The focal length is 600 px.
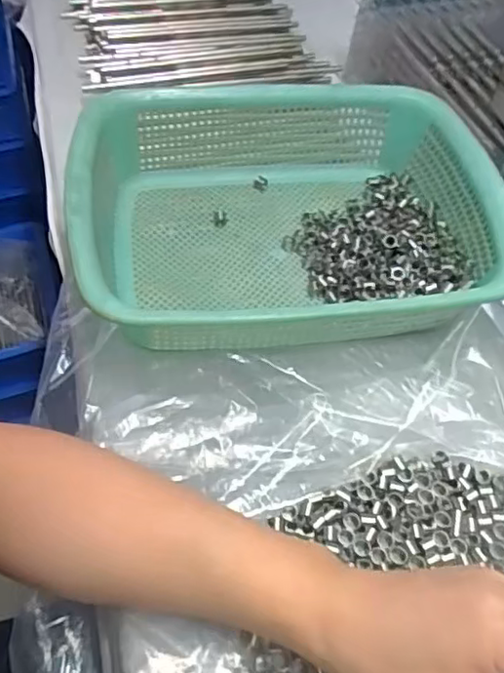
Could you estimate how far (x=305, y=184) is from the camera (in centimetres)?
52.4

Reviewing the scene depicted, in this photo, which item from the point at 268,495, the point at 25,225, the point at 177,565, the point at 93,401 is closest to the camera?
the point at 177,565

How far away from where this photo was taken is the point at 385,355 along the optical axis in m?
0.429

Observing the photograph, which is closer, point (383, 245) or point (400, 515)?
point (400, 515)

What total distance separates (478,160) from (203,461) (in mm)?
305

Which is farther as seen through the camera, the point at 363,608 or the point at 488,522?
the point at 488,522

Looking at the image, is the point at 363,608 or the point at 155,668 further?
the point at 155,668

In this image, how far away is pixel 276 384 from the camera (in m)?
0.407

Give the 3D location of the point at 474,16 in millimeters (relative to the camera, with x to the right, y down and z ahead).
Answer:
(239, -344, 647)

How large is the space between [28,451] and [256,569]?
13.8 centimetres

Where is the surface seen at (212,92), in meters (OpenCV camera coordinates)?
(-0.031, -0.192, 0.473)

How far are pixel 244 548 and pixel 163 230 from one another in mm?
289

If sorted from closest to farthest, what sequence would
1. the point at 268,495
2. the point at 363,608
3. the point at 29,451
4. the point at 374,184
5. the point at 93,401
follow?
1. the point at 363,608
2. the point at 29,451
3. the point at 268,495
4. the point at 93,401
5. the point at 374,184

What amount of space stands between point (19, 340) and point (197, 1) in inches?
22.39

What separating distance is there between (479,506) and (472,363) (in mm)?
91

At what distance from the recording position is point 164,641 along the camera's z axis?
1.006 feet

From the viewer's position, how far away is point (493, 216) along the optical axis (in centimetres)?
43.0

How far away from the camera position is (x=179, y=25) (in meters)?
0.665

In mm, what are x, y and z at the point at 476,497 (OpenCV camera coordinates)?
(134, 97, 361)

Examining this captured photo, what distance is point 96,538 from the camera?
0.956 ft

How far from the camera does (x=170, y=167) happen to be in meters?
0.497

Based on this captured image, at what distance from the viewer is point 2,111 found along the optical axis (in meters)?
1.070

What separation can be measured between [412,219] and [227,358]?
0.198m
